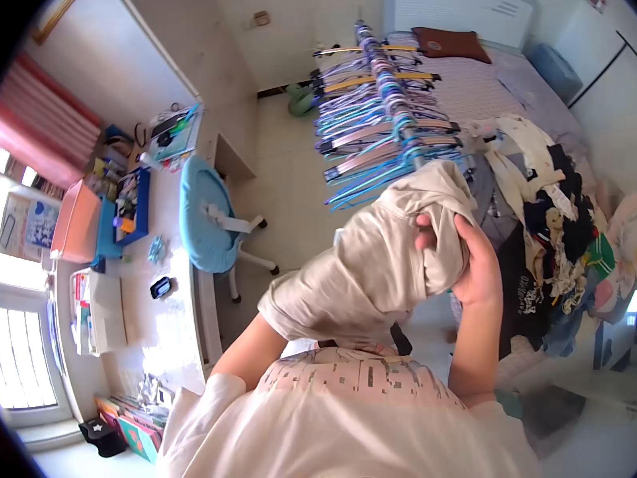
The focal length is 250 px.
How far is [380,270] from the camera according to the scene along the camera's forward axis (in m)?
0.282

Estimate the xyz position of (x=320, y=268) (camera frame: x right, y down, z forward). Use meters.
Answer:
(0.003, 0.034, 0.284)

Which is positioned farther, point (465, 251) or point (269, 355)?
point (269, 355)

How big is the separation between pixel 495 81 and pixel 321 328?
149.6 centimetres

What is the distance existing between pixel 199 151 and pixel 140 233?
1.311 ft

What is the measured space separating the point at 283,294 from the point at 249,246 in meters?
1.227

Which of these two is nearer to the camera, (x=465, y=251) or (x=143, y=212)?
(x=465, y=251)

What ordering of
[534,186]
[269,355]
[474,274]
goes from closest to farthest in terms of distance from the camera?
[474,274], [269,355], [534,186]

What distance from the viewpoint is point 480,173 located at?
741 mm

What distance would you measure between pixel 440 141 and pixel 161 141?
104.4 centimetres

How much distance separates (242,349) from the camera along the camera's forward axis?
1.082 feet

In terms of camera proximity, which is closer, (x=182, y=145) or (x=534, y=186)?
(x=534, y=186)

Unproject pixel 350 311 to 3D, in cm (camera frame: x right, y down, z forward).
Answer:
(3.9, 9.2, 30.0)

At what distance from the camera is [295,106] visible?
1463 millimetres

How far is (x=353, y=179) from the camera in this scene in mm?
602

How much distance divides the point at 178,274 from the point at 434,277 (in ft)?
2.653

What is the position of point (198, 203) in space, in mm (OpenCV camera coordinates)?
(-378, -109, 696)

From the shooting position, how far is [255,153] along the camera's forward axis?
1470mm

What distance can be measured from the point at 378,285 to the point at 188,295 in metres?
0.683

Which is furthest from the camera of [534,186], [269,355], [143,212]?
[143,212]

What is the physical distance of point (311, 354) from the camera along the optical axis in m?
0.375

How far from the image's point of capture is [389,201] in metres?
0.283

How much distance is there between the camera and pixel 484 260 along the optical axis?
227mm
